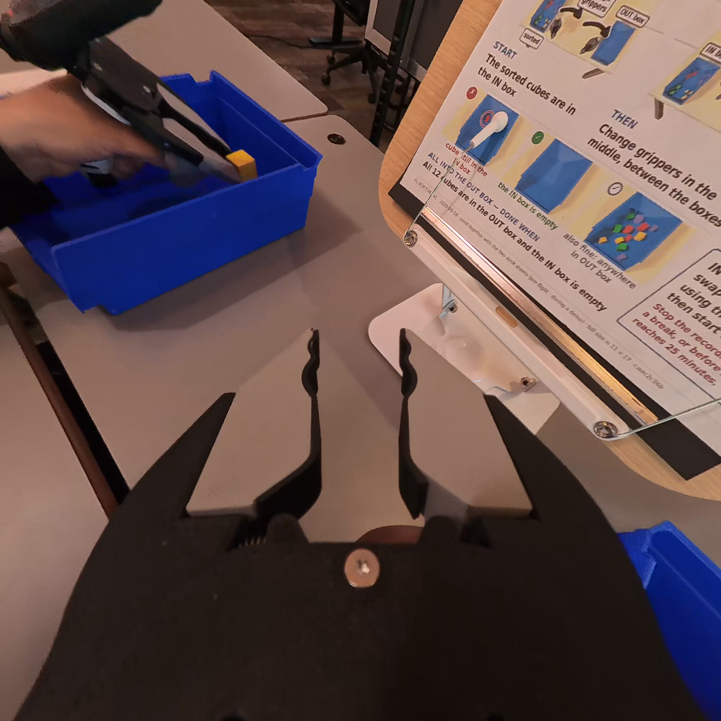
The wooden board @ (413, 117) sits 23.6 cm from the camera.
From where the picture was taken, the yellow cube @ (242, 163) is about 36.6 cm away.
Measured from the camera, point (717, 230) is 15.5 cm away.
